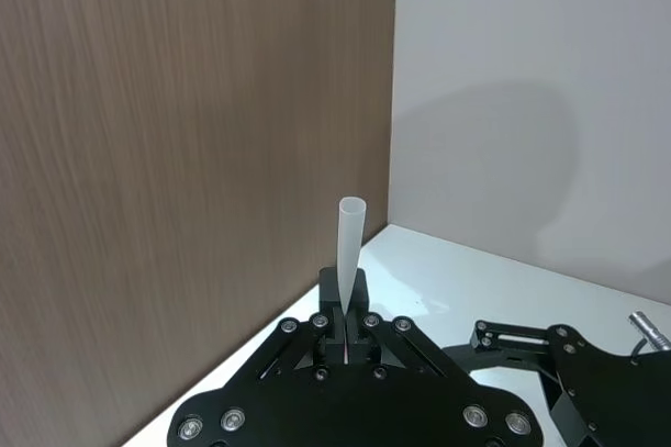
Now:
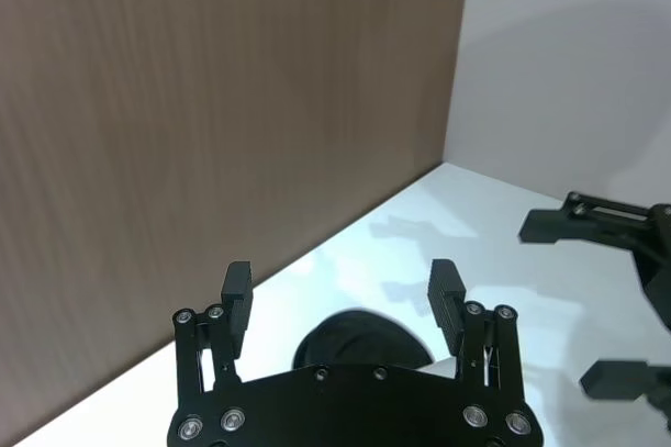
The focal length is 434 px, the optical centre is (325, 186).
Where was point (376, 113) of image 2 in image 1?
[318, 189]
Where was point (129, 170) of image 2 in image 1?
[71, 280]
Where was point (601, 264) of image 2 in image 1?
[536, 317]
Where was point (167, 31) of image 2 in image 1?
[106, 147]
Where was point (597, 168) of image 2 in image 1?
[526, 224]
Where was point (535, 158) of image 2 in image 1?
[471, 217]
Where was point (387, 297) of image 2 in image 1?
hidden
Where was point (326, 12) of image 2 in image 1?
[261, 107]
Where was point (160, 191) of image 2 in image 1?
[105, 295]
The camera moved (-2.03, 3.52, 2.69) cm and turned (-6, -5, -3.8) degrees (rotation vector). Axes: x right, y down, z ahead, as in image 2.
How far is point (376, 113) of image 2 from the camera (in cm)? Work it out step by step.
In image 1: (318, 189)
Lens distortion: small
Corrected for the turn = (318, 189) rotated by (6, 5, 3.8) degrees = (357, 144)
Shift in y = 144 − 113 = 31 px
Pixels from centre = 144 − 186 = -42 px
Depth = (focal length × move down − pixels from centre × move ahead) / shift = (434 × 3.52 − (-42) × 2.69) / 31 = (1527.68 − (-112.98)) / 31 = 1640.66 / 31 = 52.9 cm
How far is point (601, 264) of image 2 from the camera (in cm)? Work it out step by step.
In image 1: (536, 317)
Lens distortion: small
Corrected for the turn = (536, 317) rotated by (6, 5, 3.8) degrees = (570, 289)
Shift in x = 570 − 601 = -31 px
Pixels from centre = 570 − 325 = 245 px
Depth = (focal length × move right − pixels from centre × move ahead) / shift = (434 × (-2.03) − 245 × 2.69) / (-31) = (-881.02 − 659.05) / (-31) = -1540.07 / (-31) = 49.7 cm
